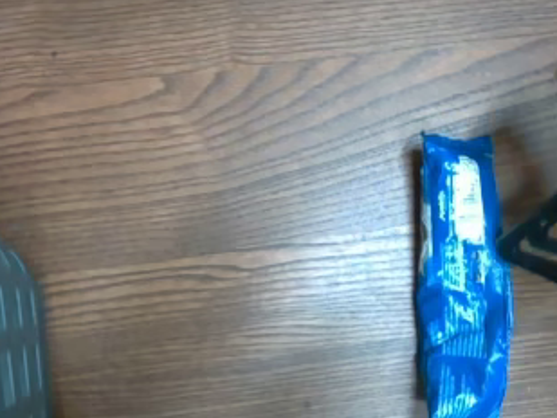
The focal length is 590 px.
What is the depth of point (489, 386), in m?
0.359
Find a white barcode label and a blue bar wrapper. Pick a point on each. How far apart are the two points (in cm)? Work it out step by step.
White barcode label: at (469, 222), depth: about 36.7 cm
Blue bar wrapper: at (464, 294), depth: about 36.2 cm
Difference across the image: about 4.5 cm
Depth difference = 36.7 - 36.2 = 0.5 cm
Total distance = sqrt(difference across the image^2 + depth difference^2) = sqrt(4.5^2 + 0.5^2) = 4.5 cm
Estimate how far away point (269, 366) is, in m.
0.385
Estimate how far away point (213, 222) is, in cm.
38.9
